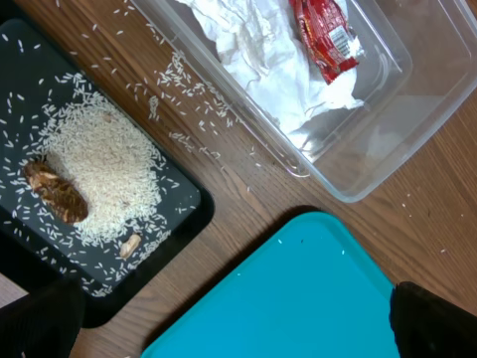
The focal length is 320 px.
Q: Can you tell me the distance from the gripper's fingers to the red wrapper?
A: roughly 29.2 centimeters
